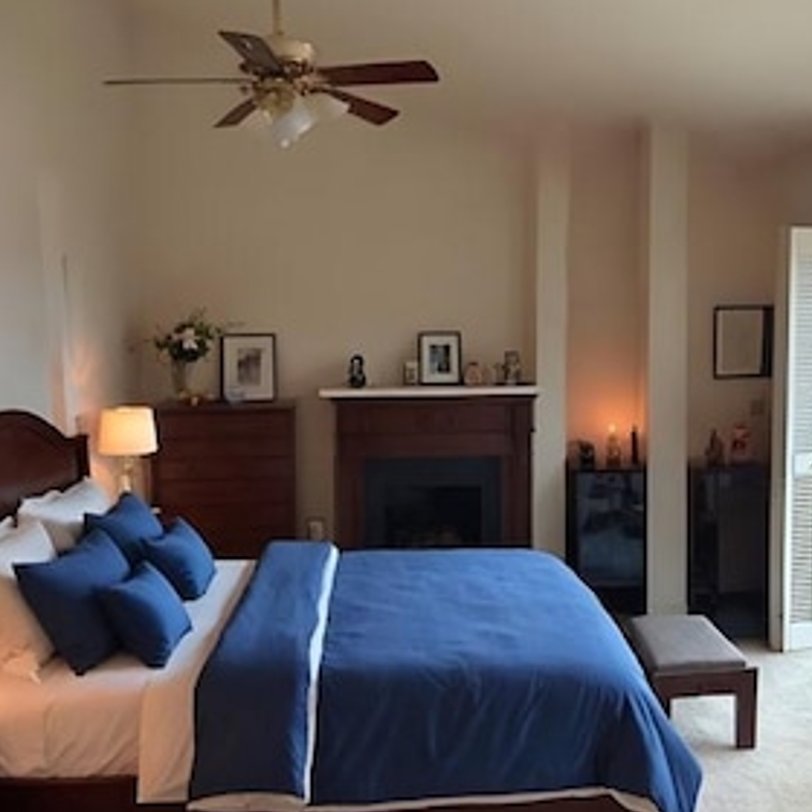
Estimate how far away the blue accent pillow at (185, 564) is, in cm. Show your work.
Opposite edges: (152, 538), (205, 595)
Real size ≈ 30.9 cm
Size in pixels = √((205 − 152)² + (595 − 538)²) = 78 px
Focal length ≈ 930 px
Depth = focal length × real size / size in pixels = 930 × 30.9 / 78 = 368.4 cm
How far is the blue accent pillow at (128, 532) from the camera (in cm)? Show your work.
Opposite edges: (86, 514), (144, 557)
Real size ≈ 29.1 cm
Size in pixels = √((144 − 86)² + (557 − 514)²) = 72 px
Depth = focal length × real size / size in pixels = 930 × 29.1 / 72 = 375.9 cm
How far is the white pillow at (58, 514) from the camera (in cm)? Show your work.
Opposite edges: (105, 490), (53, 548)
Real size ≈ 30.4 cm
Size in pixels = √((105 − 53)² + (548 − 490)²) = 78 px
Depth = focal length × real size / size in pixels = 930 × 30.4 / 78 = 362.5 cm
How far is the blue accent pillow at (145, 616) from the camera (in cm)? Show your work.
Opposite edges: (110, 586), (166, 666)
Real size ≈ 30.3 cm
Size in pixels = √((166 − 110)² + (666 − 586)²) = 98 px
Depth = focal length × real size / size in pixels = 930 × 30.3 / 98 = 287.5 cm
